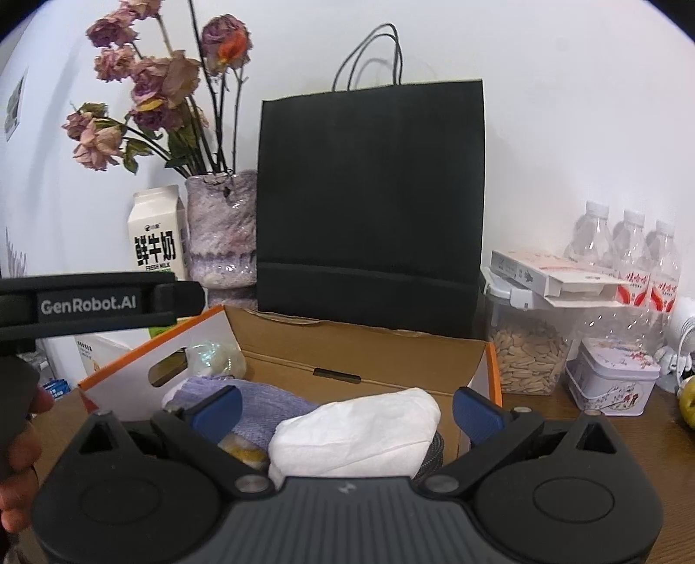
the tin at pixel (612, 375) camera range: 253mm
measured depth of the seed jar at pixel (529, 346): 306mm
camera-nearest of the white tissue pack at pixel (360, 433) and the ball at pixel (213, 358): the white tissue pack
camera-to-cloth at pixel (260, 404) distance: 241mm
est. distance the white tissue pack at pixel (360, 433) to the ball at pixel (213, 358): 183mm
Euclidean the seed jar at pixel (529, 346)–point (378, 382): 173mm
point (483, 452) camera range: 66mm
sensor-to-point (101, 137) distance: 265mm
